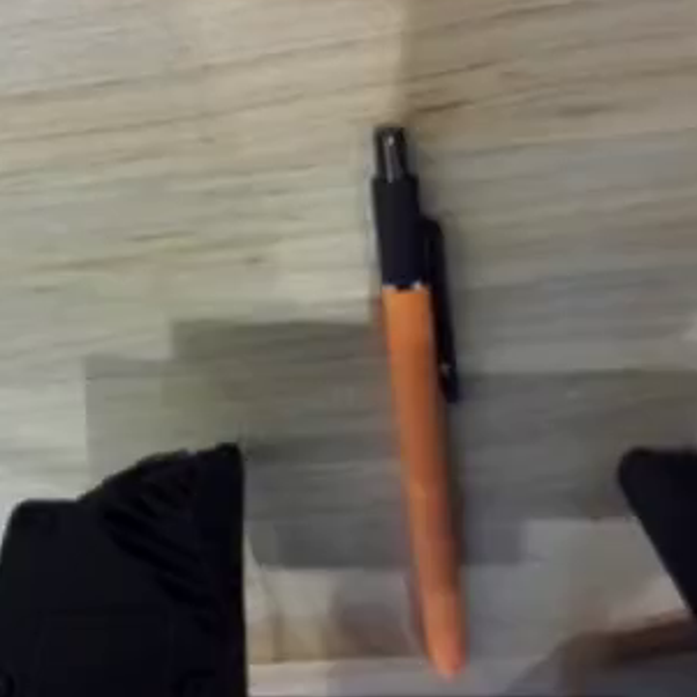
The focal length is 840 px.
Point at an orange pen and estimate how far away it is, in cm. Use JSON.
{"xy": [408, 235], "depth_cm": 17.9}
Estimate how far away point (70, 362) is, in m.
0.203
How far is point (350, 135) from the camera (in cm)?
17.9
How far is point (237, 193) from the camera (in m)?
0.185
